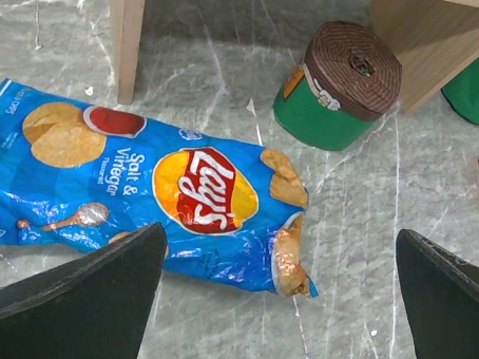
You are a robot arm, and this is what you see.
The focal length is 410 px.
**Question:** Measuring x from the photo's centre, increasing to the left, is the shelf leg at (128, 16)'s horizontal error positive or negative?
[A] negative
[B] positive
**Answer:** B

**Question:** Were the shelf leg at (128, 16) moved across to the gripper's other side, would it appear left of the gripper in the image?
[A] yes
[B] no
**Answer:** B

